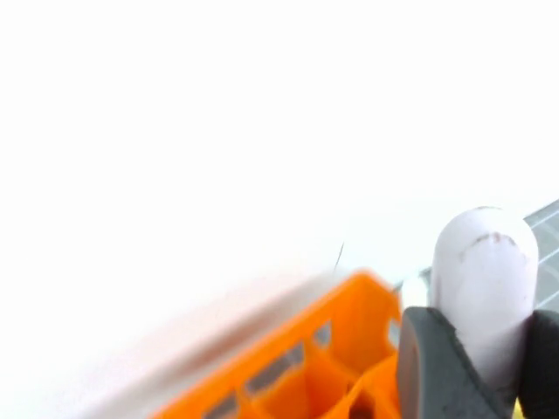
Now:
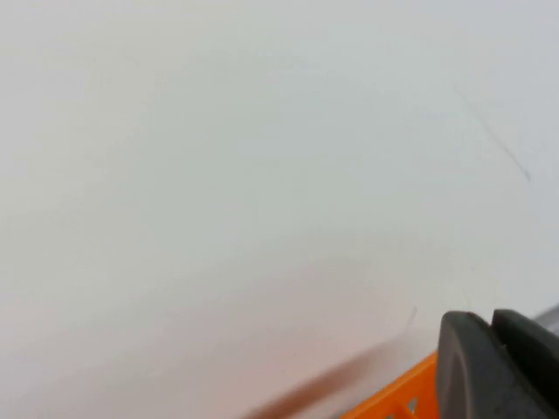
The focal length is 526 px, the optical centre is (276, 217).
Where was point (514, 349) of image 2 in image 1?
on the gripper
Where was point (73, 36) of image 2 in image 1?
out of view
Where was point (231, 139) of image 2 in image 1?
[136, 107]
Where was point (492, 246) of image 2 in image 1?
[419, 182]
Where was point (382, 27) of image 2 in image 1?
out of view
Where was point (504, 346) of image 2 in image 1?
on the gripper
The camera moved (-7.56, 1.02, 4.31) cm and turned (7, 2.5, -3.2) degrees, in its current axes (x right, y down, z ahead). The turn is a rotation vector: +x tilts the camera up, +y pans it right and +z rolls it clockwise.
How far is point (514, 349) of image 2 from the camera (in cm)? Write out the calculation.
Same point in image 1: it moves with the camera, so can't triangulate
Depth ≈ 9.8 cm
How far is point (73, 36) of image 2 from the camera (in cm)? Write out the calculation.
Same point in image 1: out of view, so can't triangulate
Depth ≈ 23.5 cm
